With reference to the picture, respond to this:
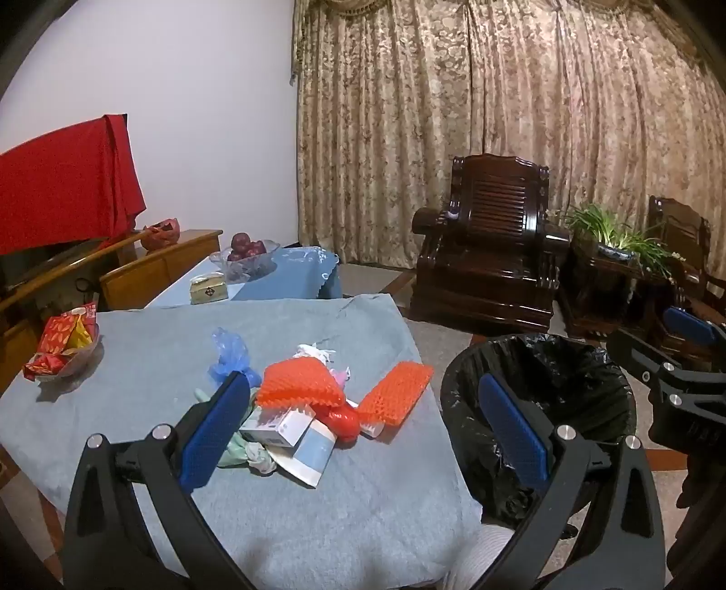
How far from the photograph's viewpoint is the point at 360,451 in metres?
0.321

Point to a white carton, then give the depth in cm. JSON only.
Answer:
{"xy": [277, 427], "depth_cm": 27.1}

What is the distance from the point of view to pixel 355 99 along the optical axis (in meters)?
2.014

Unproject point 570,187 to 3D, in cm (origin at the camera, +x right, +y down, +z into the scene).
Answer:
(143.3, -77.1, 144.9)

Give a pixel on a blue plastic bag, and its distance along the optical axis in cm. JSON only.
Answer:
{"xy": [230, 354], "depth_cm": 39.8}

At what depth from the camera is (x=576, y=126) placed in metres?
1.264

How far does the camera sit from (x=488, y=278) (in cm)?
131.0

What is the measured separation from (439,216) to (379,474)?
132.0 cm

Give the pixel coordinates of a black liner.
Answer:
(540, 409)

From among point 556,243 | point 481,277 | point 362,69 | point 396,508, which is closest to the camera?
point 396,508

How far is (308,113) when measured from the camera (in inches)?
89.07

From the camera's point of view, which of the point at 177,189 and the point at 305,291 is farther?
the point at 177,189

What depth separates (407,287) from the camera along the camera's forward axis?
2046 mm

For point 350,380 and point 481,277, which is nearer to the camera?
point 350,380

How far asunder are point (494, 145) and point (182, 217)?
7.456ft

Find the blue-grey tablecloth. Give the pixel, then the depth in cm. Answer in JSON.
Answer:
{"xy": [136, 363], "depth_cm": 46.1}

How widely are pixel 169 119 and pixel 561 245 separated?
2446mm

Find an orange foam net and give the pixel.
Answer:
(297, 381)

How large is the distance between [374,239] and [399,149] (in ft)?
2.750

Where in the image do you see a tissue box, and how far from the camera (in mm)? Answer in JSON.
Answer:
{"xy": [209, 287], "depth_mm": 728}

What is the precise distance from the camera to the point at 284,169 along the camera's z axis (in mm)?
2406

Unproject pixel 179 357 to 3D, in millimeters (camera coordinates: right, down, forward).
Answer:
(-403, 128, 496)

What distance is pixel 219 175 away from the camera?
1.788m
